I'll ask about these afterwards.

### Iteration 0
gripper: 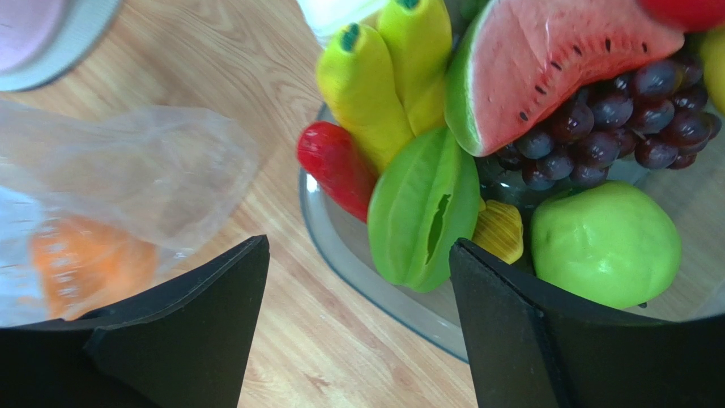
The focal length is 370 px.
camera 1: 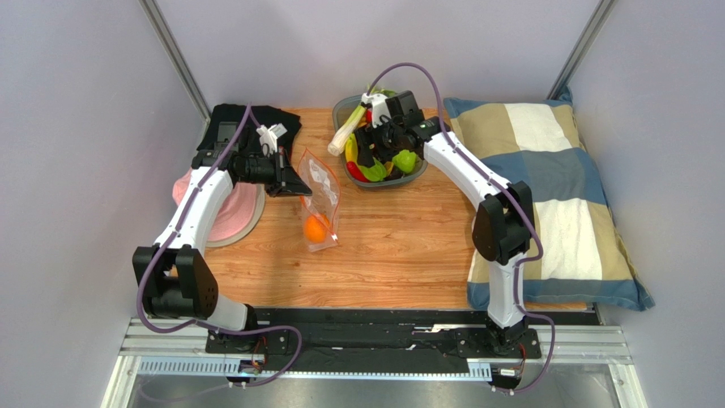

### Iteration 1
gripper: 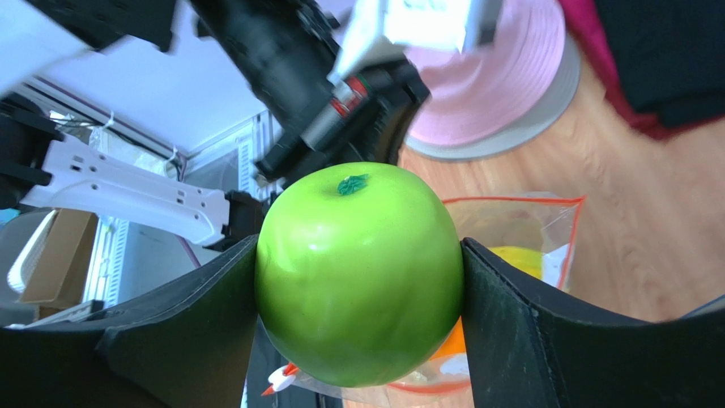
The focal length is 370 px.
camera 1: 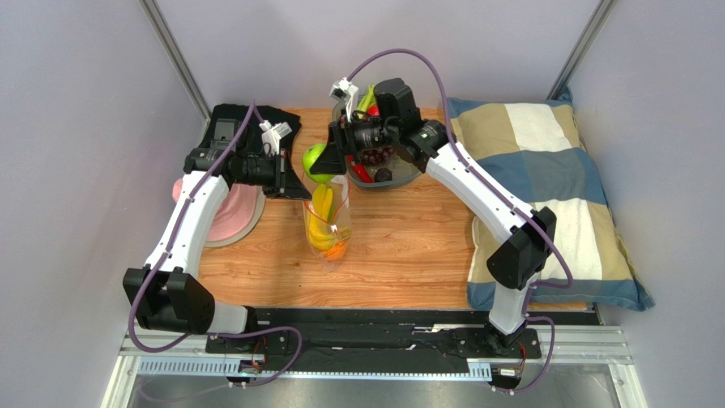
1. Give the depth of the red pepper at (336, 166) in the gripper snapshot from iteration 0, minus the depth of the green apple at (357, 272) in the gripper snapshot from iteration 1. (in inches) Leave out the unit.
3.9
